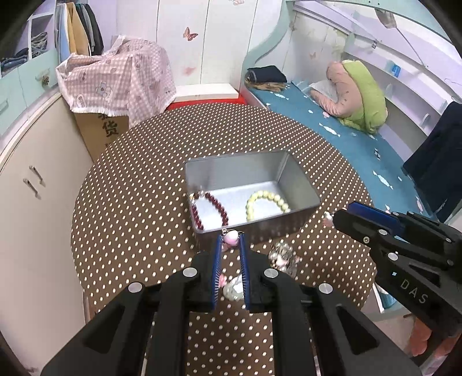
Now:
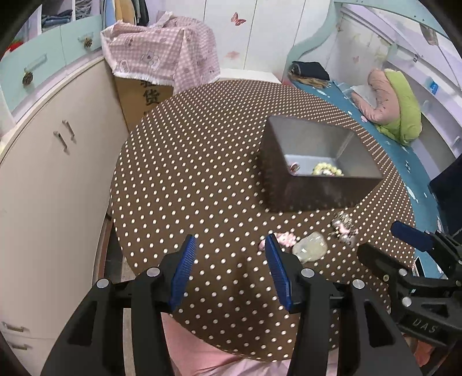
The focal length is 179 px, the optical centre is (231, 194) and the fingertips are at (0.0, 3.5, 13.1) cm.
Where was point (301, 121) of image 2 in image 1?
[225, 157]
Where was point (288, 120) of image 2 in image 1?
[209, 160]
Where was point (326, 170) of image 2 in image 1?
[262, 198]
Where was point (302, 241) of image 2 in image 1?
[232, 281]
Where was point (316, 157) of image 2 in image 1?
[252, 185]
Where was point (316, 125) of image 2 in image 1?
[244, 156]
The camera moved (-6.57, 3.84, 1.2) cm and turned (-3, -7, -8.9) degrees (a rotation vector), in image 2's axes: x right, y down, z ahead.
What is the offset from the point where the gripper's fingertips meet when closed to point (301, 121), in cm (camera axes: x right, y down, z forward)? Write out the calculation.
In image 1: (225, 157)
Lens distortion: too large to triangulate
Estimated depth ≈ 20.3 cm
Right of the camera ≈ 8.9 cm
Down from the camera ≈ -9.2 cm
Offset = (right, down, depth) − fingertips = (8.9, -9.2, 20.3) − (0.0, 3.5, 13.1) = (8.9, -12.7, 7.2) cm
Between the fingers? no
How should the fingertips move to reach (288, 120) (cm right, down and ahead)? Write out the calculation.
In image 1: (209, 160)
Lens distortion: too large to triangulate
Estimated depth ≈ 20.1 cm
Right of the camera ≈ 7.0 cm
Down from the camera ≈ -9.1 cm
Offset = (right, down, depth) − fingertips = (7.0, -9.1, 20.1) − (0.0, 3.5, 13.1) = (7.0, -12.6, 7.0) cm
Between the fingers? no
